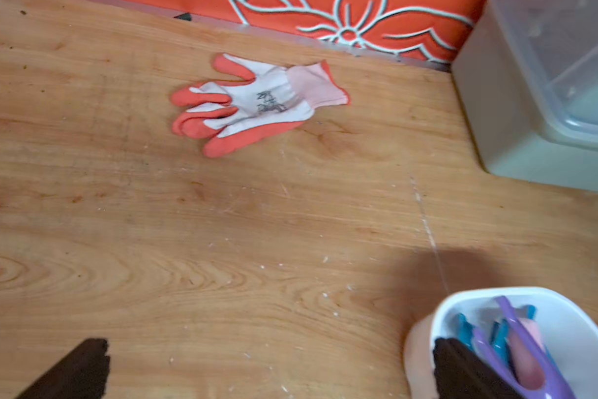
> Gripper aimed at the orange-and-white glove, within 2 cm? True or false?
False
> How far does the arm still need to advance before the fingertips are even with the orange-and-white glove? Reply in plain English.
31.2 cm more.
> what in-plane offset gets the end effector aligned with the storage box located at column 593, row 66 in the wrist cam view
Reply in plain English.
30.4 cm to the right and 2.7 cm up, then it's aligned.
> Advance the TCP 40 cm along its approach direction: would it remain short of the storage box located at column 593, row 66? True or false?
False
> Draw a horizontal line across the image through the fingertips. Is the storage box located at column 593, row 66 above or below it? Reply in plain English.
In the image, the storage box located at column 593, row 66 is above the fingertips.
